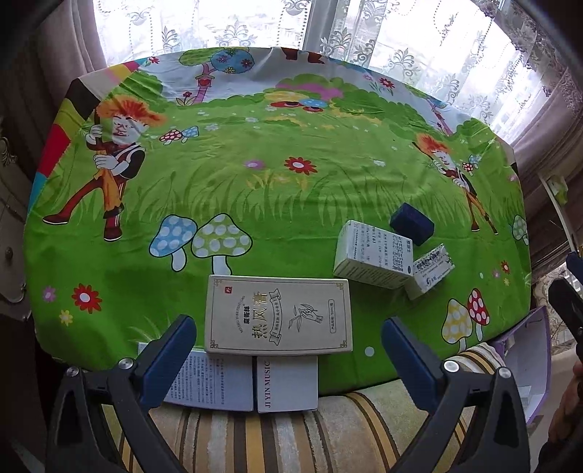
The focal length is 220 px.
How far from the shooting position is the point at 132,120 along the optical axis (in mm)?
253

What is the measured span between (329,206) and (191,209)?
0.153 metres

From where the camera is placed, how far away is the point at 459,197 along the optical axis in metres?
0.311

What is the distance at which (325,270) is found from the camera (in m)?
0.214

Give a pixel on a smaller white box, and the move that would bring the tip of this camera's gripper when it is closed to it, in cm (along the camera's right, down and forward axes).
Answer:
[431,271], offset (15.3, -1.4, 7.1)

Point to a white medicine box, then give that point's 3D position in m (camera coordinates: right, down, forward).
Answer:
(375, 254), at (0.075, 0.003, 0.182)

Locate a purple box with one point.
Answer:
[528, 364]

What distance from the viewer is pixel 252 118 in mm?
312

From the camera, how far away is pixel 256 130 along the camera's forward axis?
29.7 cm

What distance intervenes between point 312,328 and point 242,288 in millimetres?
52

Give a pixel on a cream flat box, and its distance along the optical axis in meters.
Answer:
[278,316], 0.138 meters

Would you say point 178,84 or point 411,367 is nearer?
point 411,367

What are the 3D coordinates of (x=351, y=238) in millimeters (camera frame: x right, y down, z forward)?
(54, -11, 187)

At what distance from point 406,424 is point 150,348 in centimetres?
17.3

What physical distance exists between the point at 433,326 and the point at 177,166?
362 millimetres

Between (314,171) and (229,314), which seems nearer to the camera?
(229,314)

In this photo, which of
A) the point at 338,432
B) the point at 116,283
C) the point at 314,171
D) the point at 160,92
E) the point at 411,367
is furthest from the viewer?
the point at 160,92

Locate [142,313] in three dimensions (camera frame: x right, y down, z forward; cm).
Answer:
(-13.2, 5.7, 16.8)

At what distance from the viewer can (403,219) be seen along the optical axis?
23.1 centimetres

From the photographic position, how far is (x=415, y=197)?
0.908 ft

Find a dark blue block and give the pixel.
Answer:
[411,224]

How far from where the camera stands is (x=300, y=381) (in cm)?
13.1
